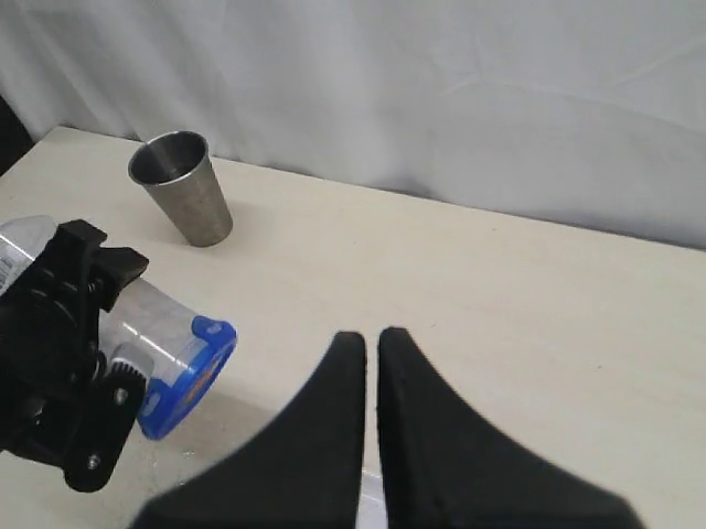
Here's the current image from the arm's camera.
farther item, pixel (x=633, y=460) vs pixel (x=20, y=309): Pixel (x=633, y=460).
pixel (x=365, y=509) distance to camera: 44.5 cm.
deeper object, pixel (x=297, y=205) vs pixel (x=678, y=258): Pixel (x=297, y=205).
